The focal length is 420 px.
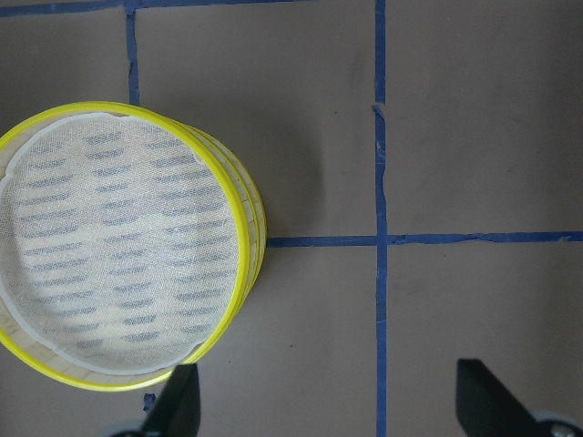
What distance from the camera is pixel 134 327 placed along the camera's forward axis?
1.161 feet

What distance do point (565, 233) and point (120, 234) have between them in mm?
410

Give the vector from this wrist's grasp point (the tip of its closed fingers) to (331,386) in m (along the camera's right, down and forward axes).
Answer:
(0.027, 0.115, 0.275)

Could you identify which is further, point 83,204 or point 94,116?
point 83,204

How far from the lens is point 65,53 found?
413mm

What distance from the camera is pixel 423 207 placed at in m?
0.412

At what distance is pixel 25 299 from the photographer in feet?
1.127

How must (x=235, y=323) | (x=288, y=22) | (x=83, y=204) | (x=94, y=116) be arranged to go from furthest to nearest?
(x=235, y=323)
(x=288, y=22)
(x=83, y=204)
(x=94, y=116)

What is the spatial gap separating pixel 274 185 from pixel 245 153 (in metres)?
0.042

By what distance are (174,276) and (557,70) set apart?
1.292ft

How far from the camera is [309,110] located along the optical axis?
408mm

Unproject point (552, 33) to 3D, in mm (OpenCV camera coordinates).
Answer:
(240, -172, 389)

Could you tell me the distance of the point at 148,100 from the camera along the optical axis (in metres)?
0.414

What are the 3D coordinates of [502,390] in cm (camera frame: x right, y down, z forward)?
(6.1, 5.0, 12.3)

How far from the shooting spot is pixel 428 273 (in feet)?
1.373

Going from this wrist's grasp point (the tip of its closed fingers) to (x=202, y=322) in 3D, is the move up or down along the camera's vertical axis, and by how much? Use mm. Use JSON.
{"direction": "down", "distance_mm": 28}

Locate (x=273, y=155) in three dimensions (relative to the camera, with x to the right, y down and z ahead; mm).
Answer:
(-19, -62, 414)

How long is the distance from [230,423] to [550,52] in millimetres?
483

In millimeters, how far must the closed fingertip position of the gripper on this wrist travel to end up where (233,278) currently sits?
196

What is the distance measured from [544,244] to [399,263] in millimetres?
140

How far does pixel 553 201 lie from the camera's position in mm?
406

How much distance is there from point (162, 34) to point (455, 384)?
1.482 feet

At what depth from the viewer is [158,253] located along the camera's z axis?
0.352m

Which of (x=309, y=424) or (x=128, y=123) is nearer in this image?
(x=128, y=123)

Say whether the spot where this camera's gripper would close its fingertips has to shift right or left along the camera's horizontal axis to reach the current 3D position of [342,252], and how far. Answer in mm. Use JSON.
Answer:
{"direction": "right", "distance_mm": 36}

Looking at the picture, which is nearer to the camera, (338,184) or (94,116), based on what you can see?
(94,116)

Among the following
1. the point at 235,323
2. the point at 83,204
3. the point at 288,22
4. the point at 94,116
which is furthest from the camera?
the point at 235,323
